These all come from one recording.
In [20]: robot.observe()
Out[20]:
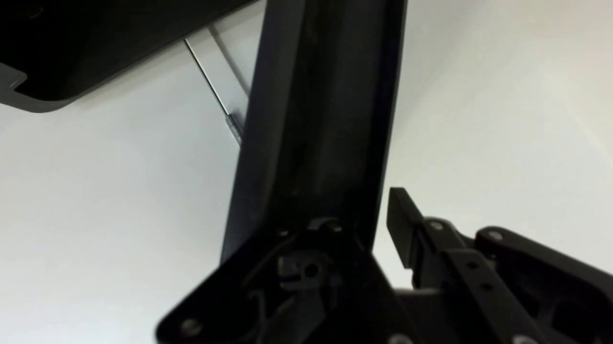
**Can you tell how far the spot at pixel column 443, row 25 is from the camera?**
26 inches

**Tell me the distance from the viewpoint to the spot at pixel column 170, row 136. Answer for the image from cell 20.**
25 inches

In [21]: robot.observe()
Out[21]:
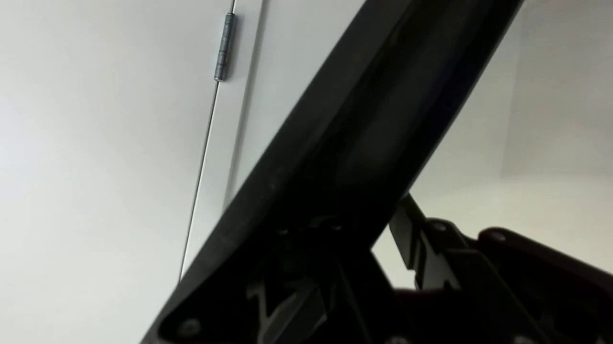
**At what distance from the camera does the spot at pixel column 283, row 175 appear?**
5 inches

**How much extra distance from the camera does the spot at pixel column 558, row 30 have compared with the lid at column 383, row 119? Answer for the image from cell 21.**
18 inches

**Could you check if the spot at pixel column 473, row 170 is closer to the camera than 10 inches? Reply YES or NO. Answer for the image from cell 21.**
NO

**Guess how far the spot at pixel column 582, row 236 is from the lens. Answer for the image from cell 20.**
26 inches

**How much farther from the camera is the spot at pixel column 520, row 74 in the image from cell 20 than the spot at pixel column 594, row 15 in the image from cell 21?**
6 inches

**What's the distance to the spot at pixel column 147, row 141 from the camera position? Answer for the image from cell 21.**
25 inches

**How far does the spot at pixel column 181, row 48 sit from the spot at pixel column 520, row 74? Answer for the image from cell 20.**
25 inches

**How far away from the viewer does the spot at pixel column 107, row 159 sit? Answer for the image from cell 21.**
24 inches

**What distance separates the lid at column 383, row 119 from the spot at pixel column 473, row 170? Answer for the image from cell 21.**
25 inches

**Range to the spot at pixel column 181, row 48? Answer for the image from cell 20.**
25 inches

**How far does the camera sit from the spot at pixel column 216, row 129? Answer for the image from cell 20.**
26 inches

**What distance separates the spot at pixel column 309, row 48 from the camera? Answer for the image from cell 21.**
26 inches

